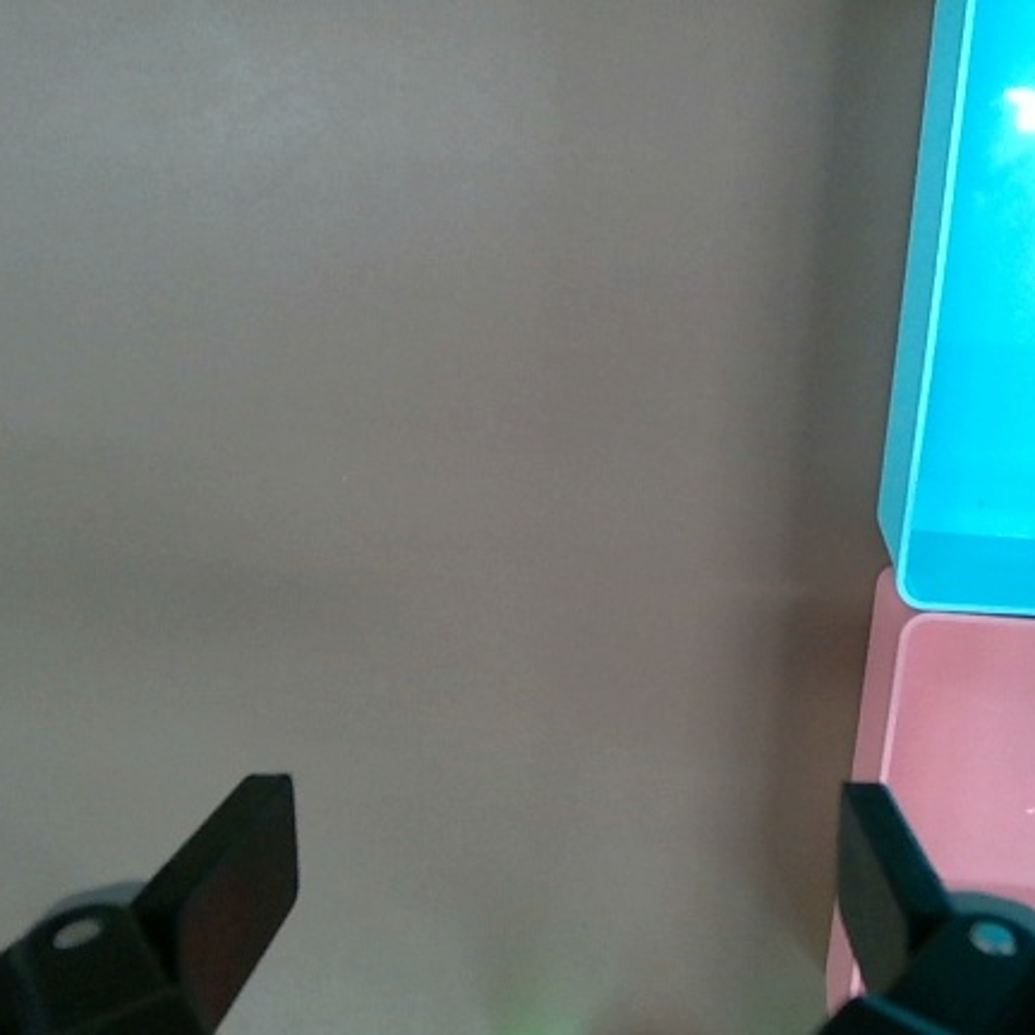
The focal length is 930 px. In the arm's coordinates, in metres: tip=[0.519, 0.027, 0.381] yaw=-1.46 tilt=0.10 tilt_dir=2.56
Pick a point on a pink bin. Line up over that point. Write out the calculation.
Pink bin: at (880, 724)
Going straight down, the gripper lands at: (654, 437)
Error right in the image ~ 0.123 m
Error up in the image ~ -0.145 m
Image right, in the arm's axes = (cos(yaw), sin(yaw)) = (cos(-1.46), sin(-1.46)) = (0.111, -0.994)
Image up, in the arm's axes = (-sin(yaw), cos(yaw)) = (0.994, 0.111)
Move = error right * image right + error up * image up = 0.123 * (0.111, -0.994) + (-0.145) * (0.994, 0.111) = (-0.130, -0.138) m
Target = tip + move = (0.519, 0.027) + (-0.130, -0.138) = (0.389, -0.111) m
Distance to move = sqrt((-0.130)**2 + (-0.138)**2) = 0.190 m
Already lined up (within 0.02 m)? 0.190 >= 0.02, so no
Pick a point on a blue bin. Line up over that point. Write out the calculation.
Blue bin: at (957, 125)
Going straight down, the gripper lands at: (654, 437)
Error right in the image ~ 0.136 m
Error up in the image ~ 0.155 m
Image right, in the arm's axes = (cos(yaw), sin(yaw)) = (cos(-1.46), sin(-1.46)) = (0.111, -0.994)
Image up, in the arm's axes = (-sin(yaw), cos(yaw)) = (0.994, 0.111)
Move = error right * image right + error up * image up = 0.136 * (0.111, -0.994) + 0.155 * (0.994, 0.111) = (0.169, -0.118) m
Target = tip + move = (0.519, 0.027) + (0.169, -0.118) = (0.688, -0.091) m
Distance to move = sqrt(0.169**2 + (-0.118)**2) = 0.206 m
Already lined up (within 0.02 m)? 0.206 >= 0.02, so no
